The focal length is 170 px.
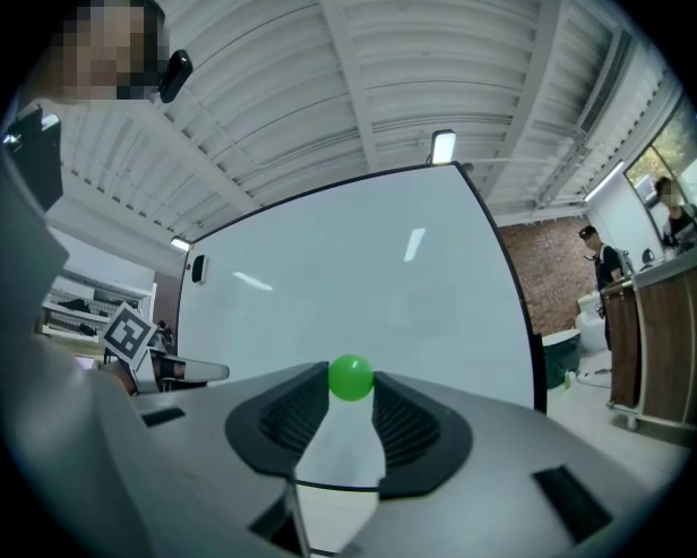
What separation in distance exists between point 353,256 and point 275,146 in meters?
1.68

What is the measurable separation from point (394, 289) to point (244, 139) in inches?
73.93

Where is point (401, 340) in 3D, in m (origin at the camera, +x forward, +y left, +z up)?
(0.361, -0.118, -0.137)

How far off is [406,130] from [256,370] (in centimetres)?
211.7

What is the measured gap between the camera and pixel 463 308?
0.35 m

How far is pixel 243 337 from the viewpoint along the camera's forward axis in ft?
1.47

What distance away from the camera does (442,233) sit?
1.346 ft

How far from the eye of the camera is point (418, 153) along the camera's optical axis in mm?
1566

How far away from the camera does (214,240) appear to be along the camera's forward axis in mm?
615

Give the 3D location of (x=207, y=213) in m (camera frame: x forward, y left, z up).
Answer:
(1.897, 1.946, 0.908)

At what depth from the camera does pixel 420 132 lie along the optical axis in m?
1.34

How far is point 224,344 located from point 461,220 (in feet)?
2.62

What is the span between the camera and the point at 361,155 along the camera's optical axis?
1583mm

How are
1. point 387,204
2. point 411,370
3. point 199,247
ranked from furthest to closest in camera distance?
point 199,247 → point 387,204 → point 411,370

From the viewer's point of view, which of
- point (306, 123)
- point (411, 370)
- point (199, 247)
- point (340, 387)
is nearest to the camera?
point (340, 387)

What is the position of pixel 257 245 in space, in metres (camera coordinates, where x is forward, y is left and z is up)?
(0.538, 0.310, 0.116)

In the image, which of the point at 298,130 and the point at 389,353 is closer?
the point at 389,353

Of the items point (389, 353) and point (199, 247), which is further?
point (199, 247)

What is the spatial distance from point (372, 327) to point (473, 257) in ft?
1.02

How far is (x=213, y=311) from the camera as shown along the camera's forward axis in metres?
0.51

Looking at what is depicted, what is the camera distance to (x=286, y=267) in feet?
1.58

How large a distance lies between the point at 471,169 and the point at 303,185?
1.87 m

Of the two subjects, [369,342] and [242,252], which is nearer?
[369,342]
